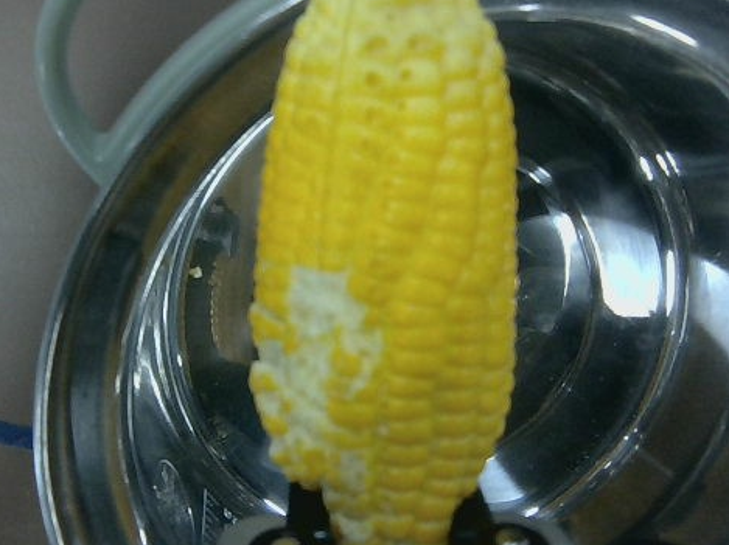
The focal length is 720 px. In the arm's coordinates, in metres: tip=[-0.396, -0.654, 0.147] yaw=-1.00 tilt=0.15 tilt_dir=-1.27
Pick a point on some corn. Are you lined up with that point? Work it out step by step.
Corn: at (383, 312)
Spot straight below the gripper: (375, 484)
Gap right in the picture: about -0.004 m
Gap up in the picture: about 0.047 m
Picture right, in the arm's axes = (cos(yaw), sin(yaw)) = (cos(-1.00), sin(-1.00)) = (0.540, -0.841)
Picture up, in the arm's axes = (-sin(yaw), cos(yaw)) = (0.841, 0.540)
Move = gap right * picture right + gap up * picture up = -0.004 * (0.540, -0.841) + 0.047 * (0.841, 0.540) = (0.037, 0.029) m
Goal = tip + move = (-0.396, -0.654) + (0.037, 0.029) = (-0.359, -0.625) m
Length of the move = sqrt(0.037^2 + 0.029^2) = 0.047 m
Lined up (within 0.02 m)? 0.047 >= 0.02, so no
